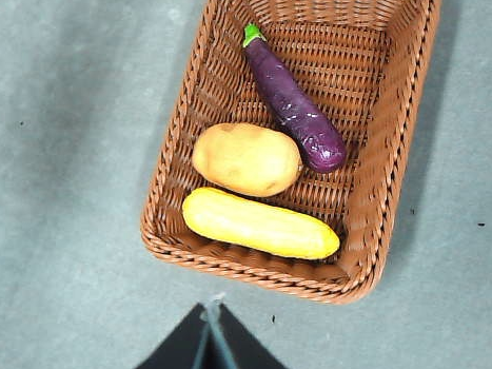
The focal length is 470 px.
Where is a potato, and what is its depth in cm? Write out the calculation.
Position in the image: (247, 159)
Edge pixels: (194, 145), (300, 173)
Size in the image = sqrt((300 - 194)**2 + (173 - 145)**2) = 110 px
True size ~ 9.1 cm
Depth = focal length * true size / size in the image = 470 * 9.1 / 110 = 38.9 cm
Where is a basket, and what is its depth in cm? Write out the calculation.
Position in the image: (177, 170)
Edge pixels: (180, 92), (410, 143)
Size in the image = sqrt((410 - 180)**2 + (143 - 92)**2) = 236 px
True size ~ 19.1 cm
Depth = focal length * true size / size in the image = 470 * 19.1 / 236 = 38.0 cm
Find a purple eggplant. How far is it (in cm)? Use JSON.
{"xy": [294, 100], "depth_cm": 39.6}
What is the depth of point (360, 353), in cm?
38.8
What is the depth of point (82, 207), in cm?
48.0
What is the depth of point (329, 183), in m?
0.415
